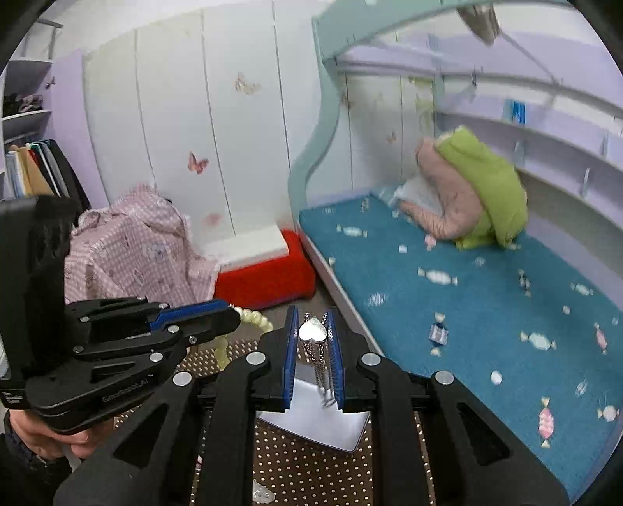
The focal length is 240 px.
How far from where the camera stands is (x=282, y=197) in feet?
4.684

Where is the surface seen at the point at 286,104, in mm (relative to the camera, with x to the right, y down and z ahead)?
(-135, -830, 1147)

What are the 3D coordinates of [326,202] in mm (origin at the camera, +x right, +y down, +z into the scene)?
(97, -329, 1524)

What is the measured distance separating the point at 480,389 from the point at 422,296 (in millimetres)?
414

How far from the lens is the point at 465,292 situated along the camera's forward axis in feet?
2.537

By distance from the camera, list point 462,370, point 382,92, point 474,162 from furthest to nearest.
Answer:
point 382,92
point 474,162
point 462,370

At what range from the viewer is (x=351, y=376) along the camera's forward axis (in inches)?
2.89

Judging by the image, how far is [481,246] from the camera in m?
0.981

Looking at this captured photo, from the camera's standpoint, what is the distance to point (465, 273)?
85.6 cm

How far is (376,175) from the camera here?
1.528 m

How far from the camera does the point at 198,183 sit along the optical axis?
48.07 inches

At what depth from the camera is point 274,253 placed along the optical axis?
49.01 inches

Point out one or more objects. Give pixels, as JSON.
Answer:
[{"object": "heart necklace", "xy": [312, 332]}, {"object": "grey box", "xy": [312, 420]}]

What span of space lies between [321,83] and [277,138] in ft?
1.384

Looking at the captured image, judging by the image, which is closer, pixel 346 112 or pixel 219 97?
pixel 219 97

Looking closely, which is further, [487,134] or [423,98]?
[423,98]

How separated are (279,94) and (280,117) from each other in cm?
13.8

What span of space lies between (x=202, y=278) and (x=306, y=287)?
579mm
